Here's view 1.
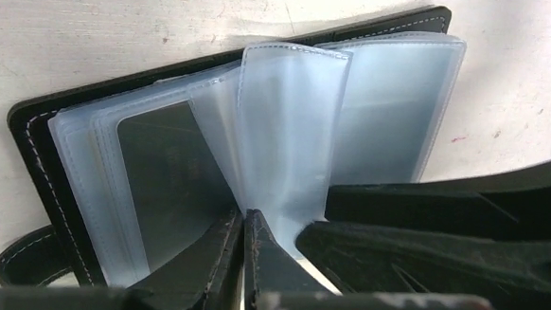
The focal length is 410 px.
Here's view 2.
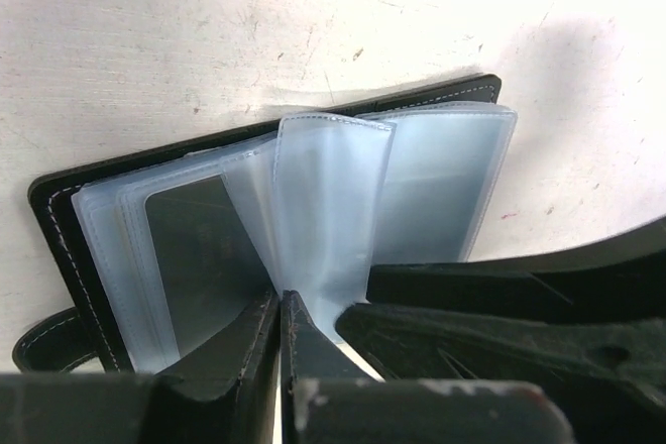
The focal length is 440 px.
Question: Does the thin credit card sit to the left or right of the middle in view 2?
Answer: left

